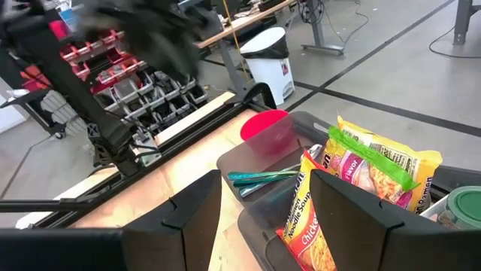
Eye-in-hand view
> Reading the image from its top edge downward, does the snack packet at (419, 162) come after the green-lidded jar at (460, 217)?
no
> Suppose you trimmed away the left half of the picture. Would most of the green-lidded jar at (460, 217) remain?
yes
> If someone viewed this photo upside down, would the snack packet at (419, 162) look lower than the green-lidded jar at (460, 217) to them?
yes
